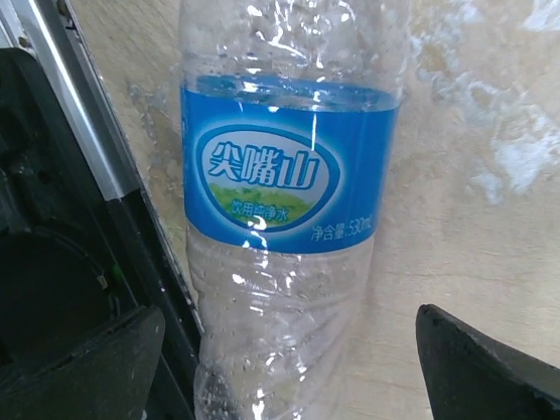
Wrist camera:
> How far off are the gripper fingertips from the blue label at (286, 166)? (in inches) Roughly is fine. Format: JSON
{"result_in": 2}
